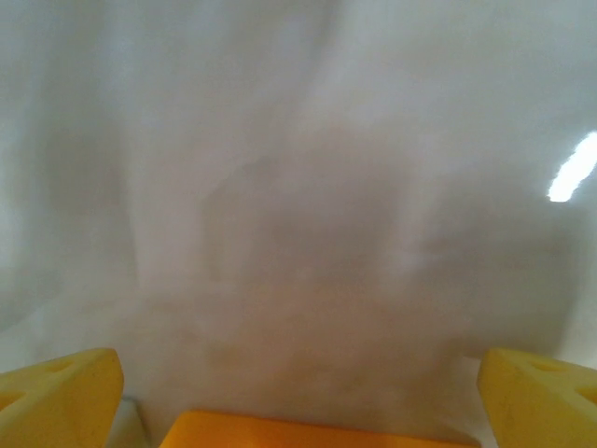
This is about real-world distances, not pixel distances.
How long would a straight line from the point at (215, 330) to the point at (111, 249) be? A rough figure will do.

I get 4 centimetres.

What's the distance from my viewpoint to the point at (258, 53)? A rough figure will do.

8 centimetres.

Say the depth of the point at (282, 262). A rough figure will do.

Roughly 10 centimetres from the viewpoint.

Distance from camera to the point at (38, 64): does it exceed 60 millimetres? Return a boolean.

true

